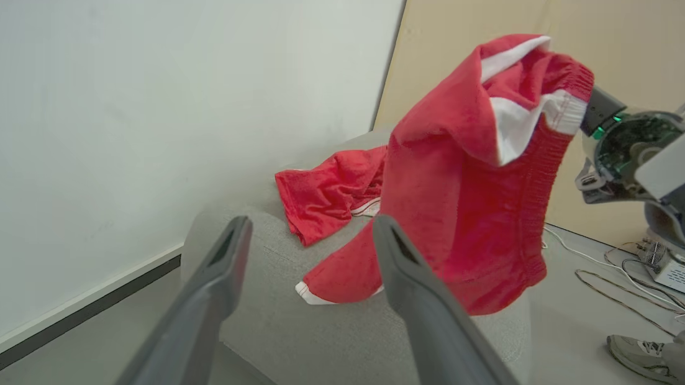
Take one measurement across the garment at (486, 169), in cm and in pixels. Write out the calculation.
True span: about 11.0 cm
Edge pixels: (388, 145), (551, 186)
Span in the image = sqrt((551 - 388)^2 + (186 - 145)^2) = 168 px
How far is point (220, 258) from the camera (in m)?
0.090
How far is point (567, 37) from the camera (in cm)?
109.7
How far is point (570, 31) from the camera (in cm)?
108.8
